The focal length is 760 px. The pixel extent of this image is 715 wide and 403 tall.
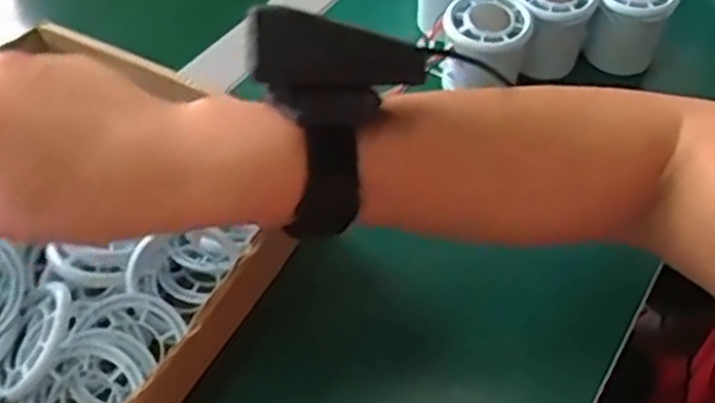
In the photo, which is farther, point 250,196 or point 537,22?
point 537,22

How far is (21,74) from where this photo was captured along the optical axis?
0.983 feet

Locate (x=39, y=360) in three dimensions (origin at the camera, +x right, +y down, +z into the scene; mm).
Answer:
(-144, 72, 361)

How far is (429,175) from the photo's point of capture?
33.4 cm

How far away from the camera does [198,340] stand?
13.03 inches

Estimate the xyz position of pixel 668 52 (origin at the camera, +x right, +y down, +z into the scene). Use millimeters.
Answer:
(314, -150, 738)

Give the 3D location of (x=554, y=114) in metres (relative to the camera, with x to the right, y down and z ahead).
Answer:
(0.092, -0.040, 0.344)

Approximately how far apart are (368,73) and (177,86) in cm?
15.9

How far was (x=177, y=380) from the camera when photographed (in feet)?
1.069

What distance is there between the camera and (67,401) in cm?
37.0

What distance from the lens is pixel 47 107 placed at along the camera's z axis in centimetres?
29.8

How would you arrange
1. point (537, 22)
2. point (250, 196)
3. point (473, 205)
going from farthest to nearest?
point (537, 22) > point (473, 205) > point (250, 196)

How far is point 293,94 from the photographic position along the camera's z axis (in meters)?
0.298

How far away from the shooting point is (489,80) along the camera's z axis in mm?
499

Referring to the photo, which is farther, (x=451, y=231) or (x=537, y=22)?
(x=537, y=22)

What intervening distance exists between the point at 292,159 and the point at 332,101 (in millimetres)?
28

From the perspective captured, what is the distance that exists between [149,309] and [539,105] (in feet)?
0.703

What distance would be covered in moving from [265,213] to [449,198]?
8.5 cm

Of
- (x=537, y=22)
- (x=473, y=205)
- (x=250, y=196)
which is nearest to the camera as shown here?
(x=250, y=196)

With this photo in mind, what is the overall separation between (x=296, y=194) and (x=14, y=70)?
11.7 cm

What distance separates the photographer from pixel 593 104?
35.5 centimetres

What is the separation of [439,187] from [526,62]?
21.6cm
